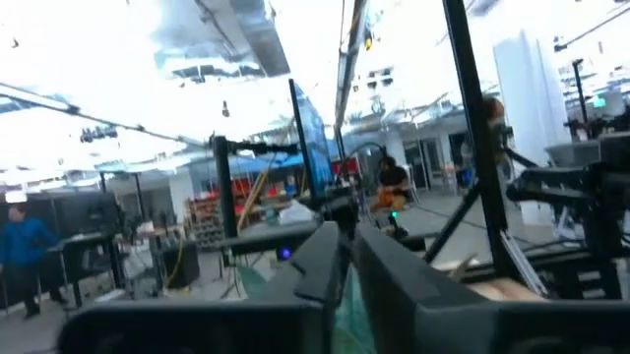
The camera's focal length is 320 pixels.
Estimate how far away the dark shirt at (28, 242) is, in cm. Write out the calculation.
Real size ≈ 50.3 cm
Edge pixels: (28, 218), (28, 264)
Apparent size = 264 − 218 = 46 px
Distance = focal length × real size ÷ apparent size = 320 × 50.3 ÷ 46 = 349.9 cm
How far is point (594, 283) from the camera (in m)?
0.738
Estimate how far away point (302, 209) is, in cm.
130.6
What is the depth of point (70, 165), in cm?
441.4
